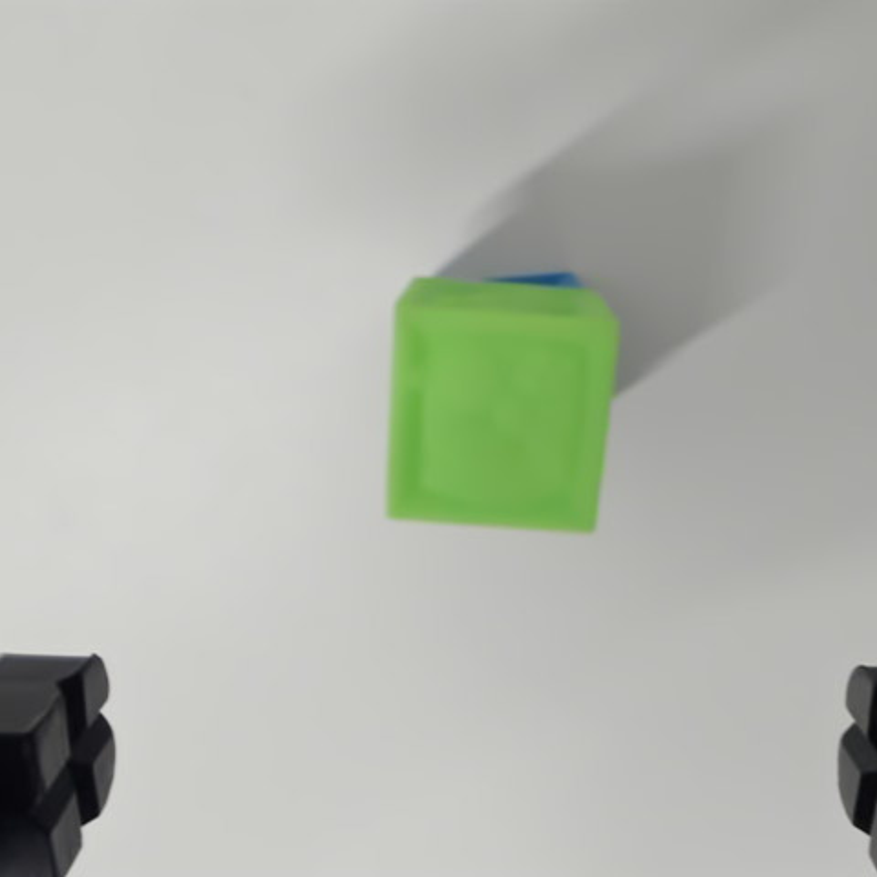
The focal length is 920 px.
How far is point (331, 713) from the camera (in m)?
0.368
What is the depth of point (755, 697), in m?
0.366
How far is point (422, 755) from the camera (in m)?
0.374
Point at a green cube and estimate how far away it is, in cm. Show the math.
Location: (505, 366)
Edges: (394, 396), (609, 411)
Size in the image = sqrt((609 - 394)^2 + (411 - 396)^2) = 216 px
True size: about 5.3 cm
Distance from the camera = focal length * true size / size in the image = 920 * 5.3 / 216 = 22.6 cm
